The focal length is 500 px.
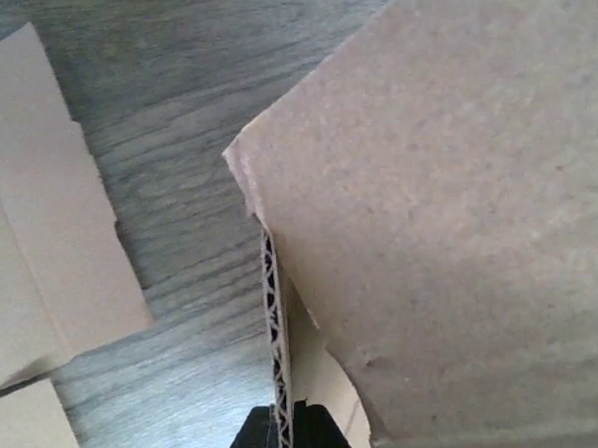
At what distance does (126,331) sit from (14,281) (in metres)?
0.073

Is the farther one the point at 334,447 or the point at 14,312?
the point at 14,312

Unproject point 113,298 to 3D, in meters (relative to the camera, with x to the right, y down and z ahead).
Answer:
(-0.101, 0.041, 0.269)

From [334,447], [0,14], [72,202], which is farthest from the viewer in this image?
[0,14]

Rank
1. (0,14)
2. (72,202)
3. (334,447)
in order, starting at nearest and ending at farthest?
(334,447), (72,202), (0,14)

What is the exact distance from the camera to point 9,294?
27.7 centimetres

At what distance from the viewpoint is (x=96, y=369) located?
287 mm

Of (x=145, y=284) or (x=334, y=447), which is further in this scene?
(x=145, y=284)

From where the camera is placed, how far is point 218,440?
30.2cm

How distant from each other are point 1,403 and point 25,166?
130mm

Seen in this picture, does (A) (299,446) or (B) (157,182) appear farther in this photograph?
(B) (157,182)

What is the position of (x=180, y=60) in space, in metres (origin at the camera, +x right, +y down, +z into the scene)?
(-0.076, -0.104, 0.324)

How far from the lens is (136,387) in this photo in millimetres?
292

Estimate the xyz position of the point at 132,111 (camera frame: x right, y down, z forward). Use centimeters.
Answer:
(-10.3, -7.0, 31.2)

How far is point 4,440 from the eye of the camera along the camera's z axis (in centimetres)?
25.9

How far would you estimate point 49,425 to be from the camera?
258mm

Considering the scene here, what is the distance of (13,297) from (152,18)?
0.190m

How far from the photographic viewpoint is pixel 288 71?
34.5cm

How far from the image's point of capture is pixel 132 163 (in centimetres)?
30.8

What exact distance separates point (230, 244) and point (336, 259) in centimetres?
24.8

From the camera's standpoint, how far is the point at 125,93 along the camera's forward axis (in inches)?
12.27

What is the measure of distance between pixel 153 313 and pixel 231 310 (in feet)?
0.157

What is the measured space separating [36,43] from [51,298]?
0.460ft
